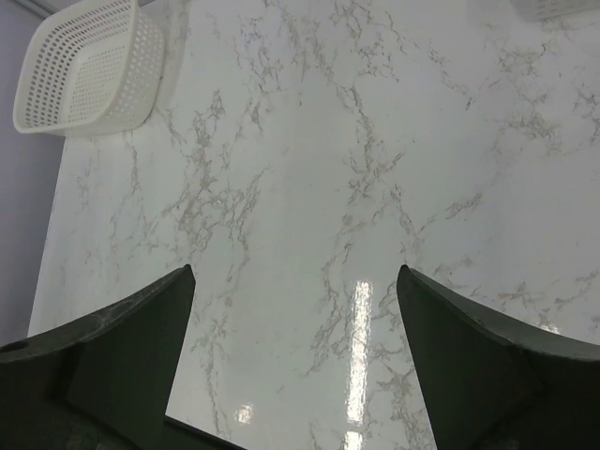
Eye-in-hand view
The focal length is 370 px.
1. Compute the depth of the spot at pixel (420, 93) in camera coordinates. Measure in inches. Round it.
The spot at pixel (420, 93) sits about 16 inches away.
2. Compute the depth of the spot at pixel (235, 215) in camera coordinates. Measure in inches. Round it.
The spot at pixel (235, 215) sits about 20 inches away.
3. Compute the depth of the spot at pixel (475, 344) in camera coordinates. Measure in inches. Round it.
The spot at pixel (475, 344) sits about 3 inches away.
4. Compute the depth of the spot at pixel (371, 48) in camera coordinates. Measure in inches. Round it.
The spot at pixel (371, 48) sits about 17 inches away.
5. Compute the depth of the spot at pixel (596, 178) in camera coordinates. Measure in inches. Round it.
The spot at pixel (596, 178) sits about 12 inches away.
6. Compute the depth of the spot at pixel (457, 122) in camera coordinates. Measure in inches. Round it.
The spot at pixel (457, 122) sits about 15 inches away.
